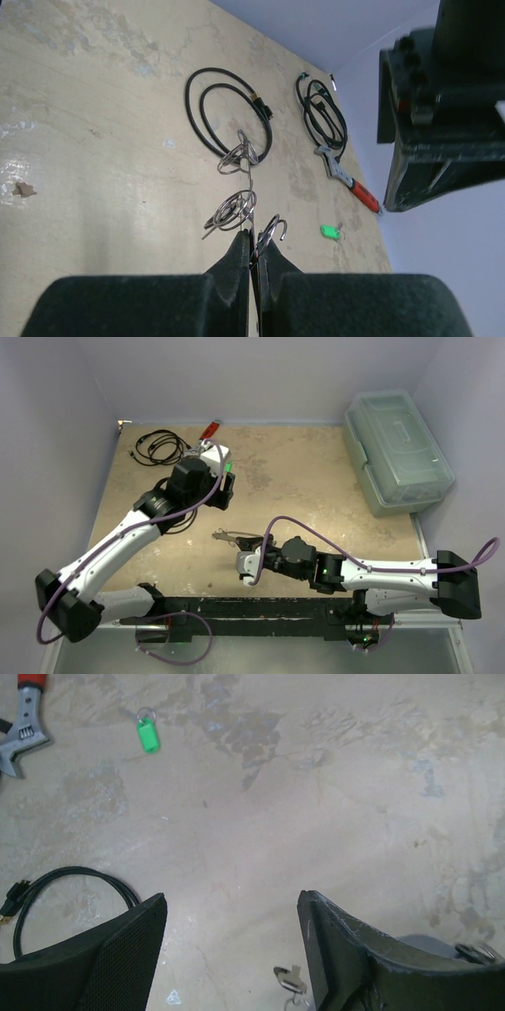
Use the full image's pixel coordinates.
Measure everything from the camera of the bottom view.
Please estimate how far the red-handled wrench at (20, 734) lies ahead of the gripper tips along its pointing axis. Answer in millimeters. 277
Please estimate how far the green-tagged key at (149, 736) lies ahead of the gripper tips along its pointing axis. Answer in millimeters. 285
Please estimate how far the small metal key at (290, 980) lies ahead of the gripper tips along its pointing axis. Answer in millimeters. 37
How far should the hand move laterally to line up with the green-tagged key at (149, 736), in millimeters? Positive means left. 126
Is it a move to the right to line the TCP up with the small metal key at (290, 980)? yes
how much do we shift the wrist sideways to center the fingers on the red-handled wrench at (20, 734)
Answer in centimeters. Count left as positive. 28.8
